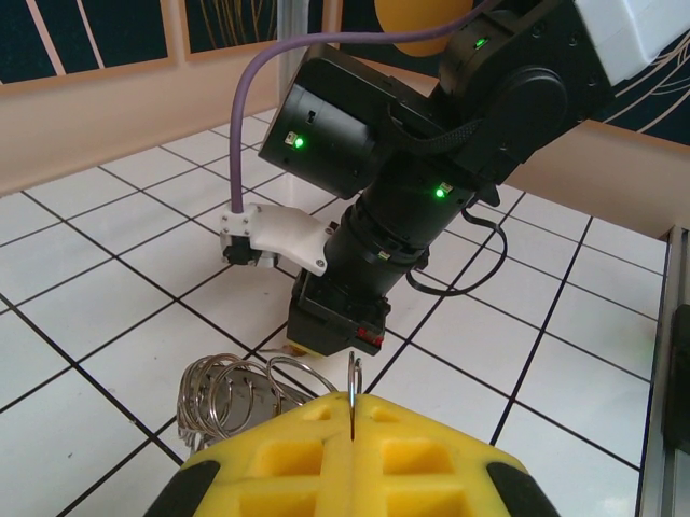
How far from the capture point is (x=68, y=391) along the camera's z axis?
1.058ft

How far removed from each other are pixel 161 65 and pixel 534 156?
610 millimetres

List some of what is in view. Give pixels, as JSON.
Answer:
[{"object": "thin dark metal keyring", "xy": [353, 381]}]

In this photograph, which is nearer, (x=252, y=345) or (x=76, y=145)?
(x=252, y=345)

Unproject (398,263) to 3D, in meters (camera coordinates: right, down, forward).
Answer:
(0.035, 0.002, 0.270)

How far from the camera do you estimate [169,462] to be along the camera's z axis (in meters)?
0.29

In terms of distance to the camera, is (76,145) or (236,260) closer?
(236,260)

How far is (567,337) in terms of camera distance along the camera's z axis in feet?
1.38

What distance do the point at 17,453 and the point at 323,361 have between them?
0.22m

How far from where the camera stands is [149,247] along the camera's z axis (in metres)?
0.47

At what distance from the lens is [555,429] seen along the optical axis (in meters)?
0.34

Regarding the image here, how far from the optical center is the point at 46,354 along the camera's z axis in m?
0.35

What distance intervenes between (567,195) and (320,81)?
607mm

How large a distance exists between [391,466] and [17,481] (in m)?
0.31

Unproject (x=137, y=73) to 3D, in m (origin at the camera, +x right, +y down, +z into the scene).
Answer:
(-0.308, -0.281, 0.633)

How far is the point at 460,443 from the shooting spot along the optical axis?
70 millimetres

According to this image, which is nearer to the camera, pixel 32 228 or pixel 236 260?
pixel 236 260

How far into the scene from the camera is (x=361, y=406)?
0.08m
